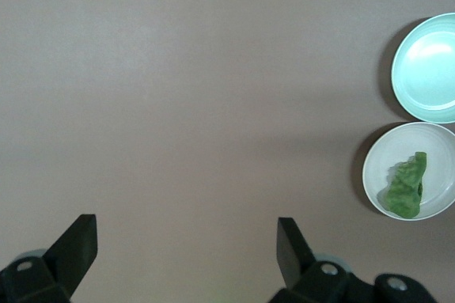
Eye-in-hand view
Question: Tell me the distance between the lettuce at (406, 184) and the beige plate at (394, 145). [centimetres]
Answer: That's roughly 8 centimetres.

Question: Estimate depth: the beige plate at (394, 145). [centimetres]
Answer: It's about 60 centimetres away.

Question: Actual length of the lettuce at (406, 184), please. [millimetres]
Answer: I'd put the lettuce at (406, 184) at 111 millimetres.

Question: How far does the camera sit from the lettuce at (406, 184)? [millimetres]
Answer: It's 575 millimetres away.

